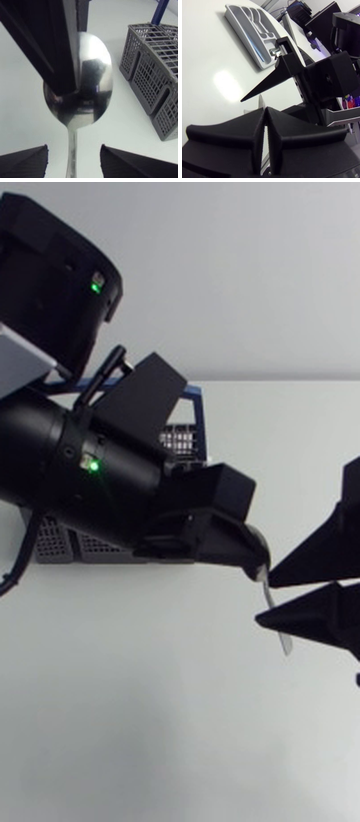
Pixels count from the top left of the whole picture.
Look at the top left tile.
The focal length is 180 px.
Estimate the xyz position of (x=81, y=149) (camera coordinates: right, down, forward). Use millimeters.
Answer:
(-11, 101, 294)

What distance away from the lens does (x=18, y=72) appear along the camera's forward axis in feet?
1.315

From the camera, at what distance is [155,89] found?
0.316 metres

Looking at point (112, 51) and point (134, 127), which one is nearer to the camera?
point (134, 127)

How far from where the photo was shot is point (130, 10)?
71.3 cm

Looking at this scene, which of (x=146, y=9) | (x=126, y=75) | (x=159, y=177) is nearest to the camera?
(x=159, y=177)

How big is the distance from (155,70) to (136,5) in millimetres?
596

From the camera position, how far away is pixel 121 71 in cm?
43.1

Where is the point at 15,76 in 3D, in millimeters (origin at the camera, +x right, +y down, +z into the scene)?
(-166, -31, 393)

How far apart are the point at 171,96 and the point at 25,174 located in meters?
0.256

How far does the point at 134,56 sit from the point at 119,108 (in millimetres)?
109

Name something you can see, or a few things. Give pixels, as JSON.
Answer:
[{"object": "metal spoon", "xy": [84, 79]}]

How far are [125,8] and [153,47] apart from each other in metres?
0.497

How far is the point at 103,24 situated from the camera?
593 millimetres

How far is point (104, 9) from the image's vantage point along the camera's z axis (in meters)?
0.689

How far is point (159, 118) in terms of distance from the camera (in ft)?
1.033

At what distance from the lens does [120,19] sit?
0.635 m

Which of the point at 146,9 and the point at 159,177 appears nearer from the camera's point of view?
the point at 159,177
